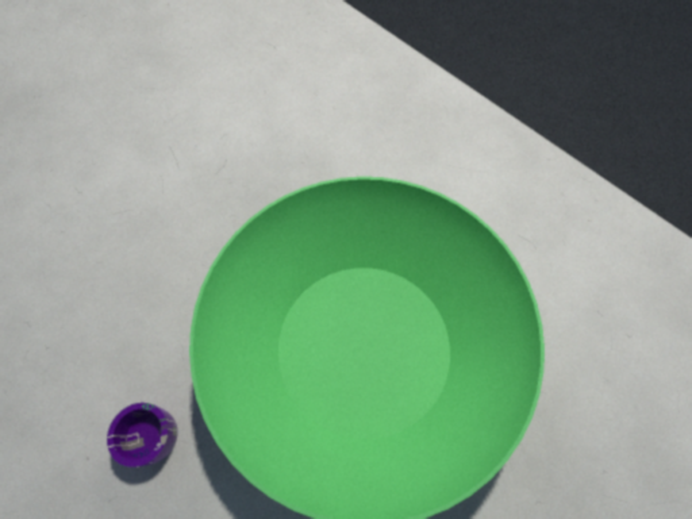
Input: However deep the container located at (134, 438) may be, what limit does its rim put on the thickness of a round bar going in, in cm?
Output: about 2.5 cm
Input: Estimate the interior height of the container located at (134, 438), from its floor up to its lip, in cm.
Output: about 1.5 cm
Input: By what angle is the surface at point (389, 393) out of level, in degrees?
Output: about 0 degrees
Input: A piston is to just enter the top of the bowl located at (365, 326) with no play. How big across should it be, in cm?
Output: about 17.1 cm
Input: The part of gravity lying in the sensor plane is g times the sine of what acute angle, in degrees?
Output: about 23 degrees
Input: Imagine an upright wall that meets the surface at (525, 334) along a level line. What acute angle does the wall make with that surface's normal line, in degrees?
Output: about 63 degrees
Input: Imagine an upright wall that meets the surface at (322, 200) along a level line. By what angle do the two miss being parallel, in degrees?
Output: about 28 degrees
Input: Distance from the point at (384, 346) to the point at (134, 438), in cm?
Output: about 14.7 cm
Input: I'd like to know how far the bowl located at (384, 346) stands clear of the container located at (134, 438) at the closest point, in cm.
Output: about 3.6 cm
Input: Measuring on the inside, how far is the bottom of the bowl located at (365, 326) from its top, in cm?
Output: about 4.8 cm
